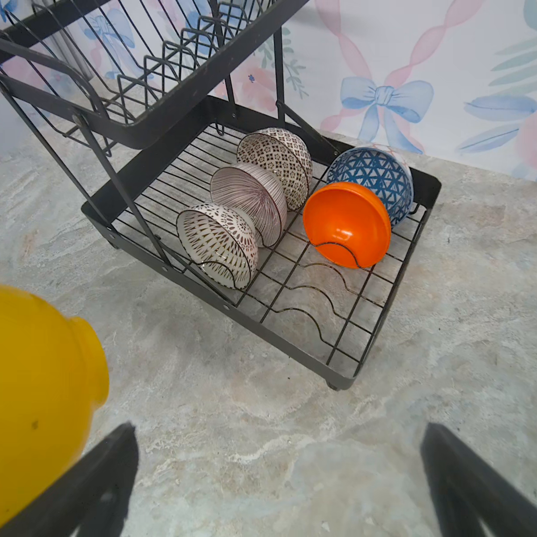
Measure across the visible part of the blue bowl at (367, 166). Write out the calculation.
Real size ≈ 10.9 cm
Opposite edges: (339, 155), (412, 203)
Size in the image = √((412 - 339)² + (203 - 155)²) = 87 px
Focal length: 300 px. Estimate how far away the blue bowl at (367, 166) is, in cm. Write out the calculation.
Distance from the camera = focal length × real size / size in the image = 300 × 10.9 / 87 = 37.6 cm
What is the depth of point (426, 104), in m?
0.47
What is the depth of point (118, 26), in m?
0.58
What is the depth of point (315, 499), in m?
0.30
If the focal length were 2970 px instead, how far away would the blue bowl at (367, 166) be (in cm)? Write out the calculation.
Distance from the camera = focal length × real size / size in the image = 2970 × 10.9 / 87 = 372.1 cm
